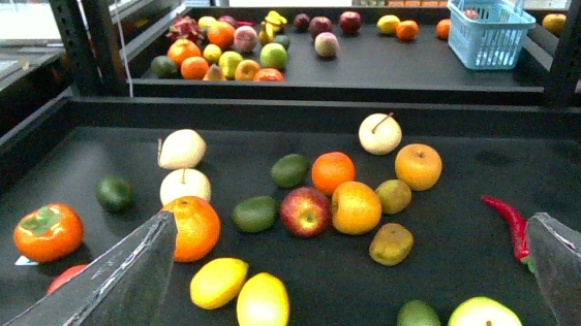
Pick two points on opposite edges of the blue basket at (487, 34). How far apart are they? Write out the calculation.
Actual span ≈ 28.2 cm
Edge pixels: (450, 24), (533, 24)
Span in the image = 533 - 450 = 83 px
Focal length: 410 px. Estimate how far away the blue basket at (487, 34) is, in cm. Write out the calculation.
Depth = focal length × actual span / span in the image = 410 × 28.2 / 83 = 139.3 cm
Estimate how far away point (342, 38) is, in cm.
160.7
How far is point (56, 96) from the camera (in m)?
1.063
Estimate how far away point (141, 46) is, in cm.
136.5
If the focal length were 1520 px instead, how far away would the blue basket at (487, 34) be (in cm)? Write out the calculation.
Depth = focal length × actual span / span in the image = 1520 × 28.2 / 83 = 516.4 cm
